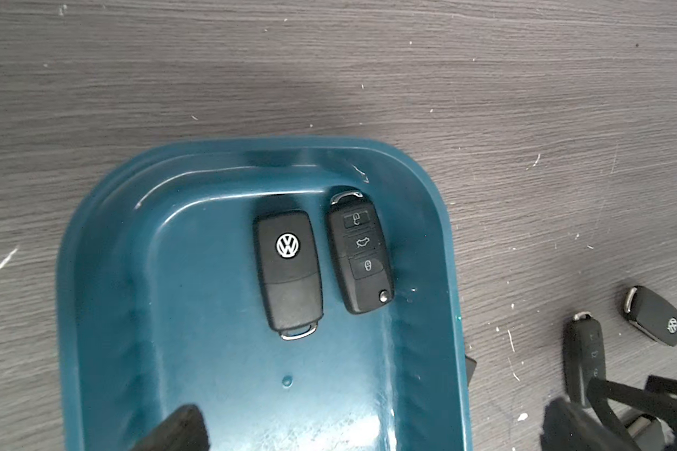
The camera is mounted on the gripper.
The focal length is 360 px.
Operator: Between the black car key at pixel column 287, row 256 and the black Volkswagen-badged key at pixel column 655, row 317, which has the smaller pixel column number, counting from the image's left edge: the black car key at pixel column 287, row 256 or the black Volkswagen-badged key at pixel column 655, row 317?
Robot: The black car key
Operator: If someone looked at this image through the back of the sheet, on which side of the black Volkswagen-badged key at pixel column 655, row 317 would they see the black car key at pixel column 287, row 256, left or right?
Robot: Right
